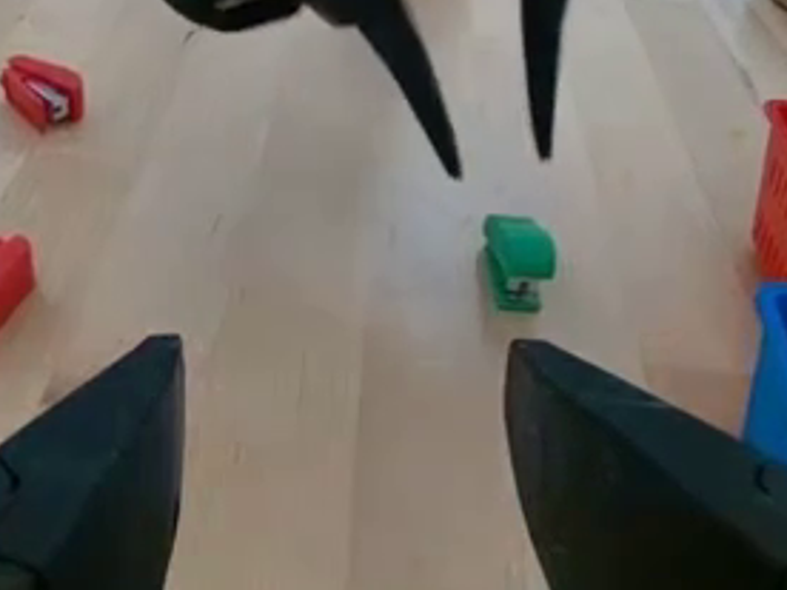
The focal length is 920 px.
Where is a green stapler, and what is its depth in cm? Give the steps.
Pixel: (514, 257)
Opposite edges: (518, 215), (518, 312)
Apparent span = 312 − 215 = 97 px
Physical span ≈ 3.5 cm
Distance = focal length × physical span / apparent span = 920 × 3.5 / 97 = 33.2 cm
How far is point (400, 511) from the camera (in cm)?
25.2
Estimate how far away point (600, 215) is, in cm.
37.2
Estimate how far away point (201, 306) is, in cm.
31.2
